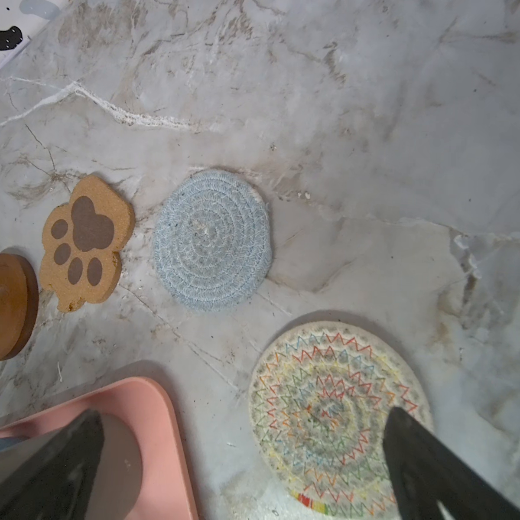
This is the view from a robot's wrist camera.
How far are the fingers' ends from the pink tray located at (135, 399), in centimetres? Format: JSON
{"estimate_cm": 17.5}
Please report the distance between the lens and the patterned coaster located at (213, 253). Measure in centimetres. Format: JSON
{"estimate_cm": 22.9}
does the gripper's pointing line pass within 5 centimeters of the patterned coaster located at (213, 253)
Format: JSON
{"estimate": true}
